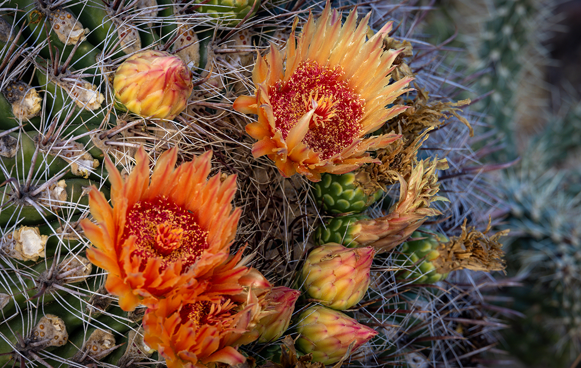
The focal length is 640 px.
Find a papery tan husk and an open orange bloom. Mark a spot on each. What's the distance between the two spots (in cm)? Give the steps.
Papery tan husk: at (471, 251), depth ≈ 23.9 cm
Open orange bloom: at (165, 231), depth ≈ 18.7 cm
Difference in the image plane ≈ 10.4 cm
Depth difference = 23.9 − 18.7 = 5.2 cm
Straight-line distance = √(difference in the image plane² + depth difference²) = √(10.4² + 5.2²) = 11.6 cm
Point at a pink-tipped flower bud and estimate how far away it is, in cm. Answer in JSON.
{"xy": [330, 333], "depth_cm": 20.1}
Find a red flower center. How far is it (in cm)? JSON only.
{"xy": [328, 109], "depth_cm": 21.4}
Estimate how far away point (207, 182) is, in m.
0.19
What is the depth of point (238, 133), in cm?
22.2
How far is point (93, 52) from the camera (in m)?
0.20
